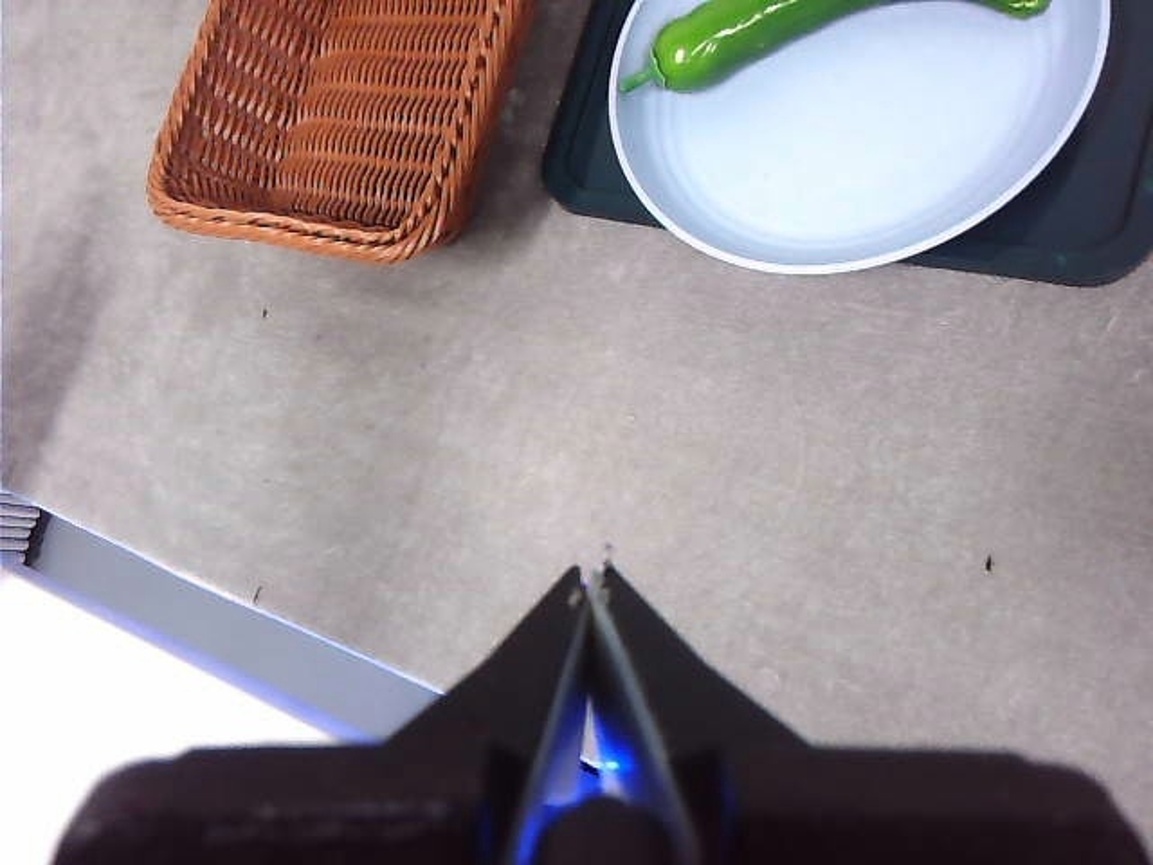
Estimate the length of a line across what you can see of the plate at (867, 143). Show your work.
Physical span ≈ 18.0 cm
Opposite edges: (613, 136), (1067, 136)
Span in the image = 1067 - 613 = 454 px
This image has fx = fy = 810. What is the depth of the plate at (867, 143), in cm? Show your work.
Depth = focal length * physical span / span in the image = 810 * 18.0 / 454 = 32.1 cm
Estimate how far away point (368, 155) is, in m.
0.438
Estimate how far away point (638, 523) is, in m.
0.359
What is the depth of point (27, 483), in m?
0.511
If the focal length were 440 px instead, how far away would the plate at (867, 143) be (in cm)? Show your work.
Depth = focal length * physical span / span in the image = 440 * 18.0 / 454 = 17.4 cm
